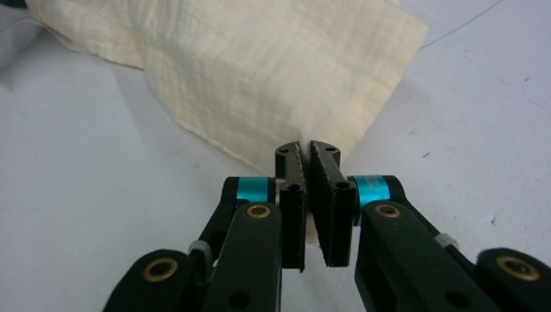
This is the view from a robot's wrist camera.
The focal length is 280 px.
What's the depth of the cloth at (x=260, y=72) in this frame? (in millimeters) 140 millimeters
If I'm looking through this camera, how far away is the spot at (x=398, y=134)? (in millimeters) 156 millimeters
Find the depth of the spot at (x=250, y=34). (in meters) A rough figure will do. 0.16 meters
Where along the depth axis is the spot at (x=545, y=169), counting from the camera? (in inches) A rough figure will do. 6 inches
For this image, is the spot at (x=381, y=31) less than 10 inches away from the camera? yes
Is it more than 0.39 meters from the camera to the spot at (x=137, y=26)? no
